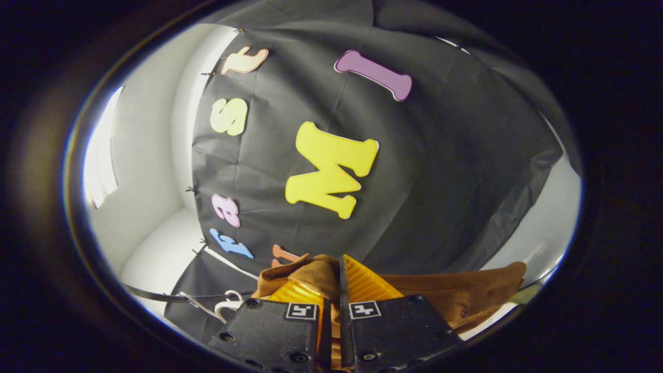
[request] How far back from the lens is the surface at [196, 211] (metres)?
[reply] 0.846 m
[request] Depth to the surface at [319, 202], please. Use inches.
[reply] 24.9 in
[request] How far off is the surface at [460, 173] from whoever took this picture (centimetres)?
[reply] 54.4 cm
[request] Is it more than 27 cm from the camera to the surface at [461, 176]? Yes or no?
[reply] Yes
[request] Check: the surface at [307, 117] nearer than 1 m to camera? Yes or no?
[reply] Yes
